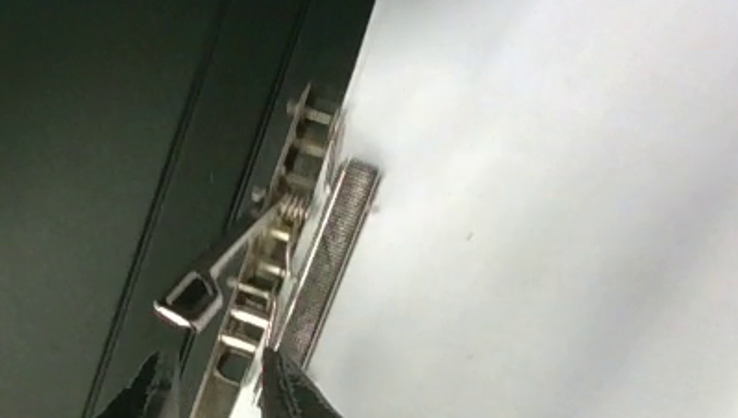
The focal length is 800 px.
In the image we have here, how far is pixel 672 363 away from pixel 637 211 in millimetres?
41

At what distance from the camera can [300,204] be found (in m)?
0.214

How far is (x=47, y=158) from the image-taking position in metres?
0.208

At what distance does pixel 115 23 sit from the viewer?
0.690 feet

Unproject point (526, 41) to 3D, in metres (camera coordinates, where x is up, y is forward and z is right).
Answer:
(0.043, 0.221, 0.039)

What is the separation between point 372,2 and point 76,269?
0.106m

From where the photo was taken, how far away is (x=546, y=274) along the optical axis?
8.70 inches

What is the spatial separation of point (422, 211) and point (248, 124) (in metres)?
0.052

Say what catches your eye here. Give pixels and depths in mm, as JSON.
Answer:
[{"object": "clip", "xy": [270, 263], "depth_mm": 212}]

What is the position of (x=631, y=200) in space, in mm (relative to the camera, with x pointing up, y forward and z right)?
(2, 223, 67)

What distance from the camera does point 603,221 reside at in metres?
0.222

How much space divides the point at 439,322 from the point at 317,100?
0.221ft

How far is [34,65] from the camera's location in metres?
0.208

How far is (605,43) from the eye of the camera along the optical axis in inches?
8.77

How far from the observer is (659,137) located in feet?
0.735
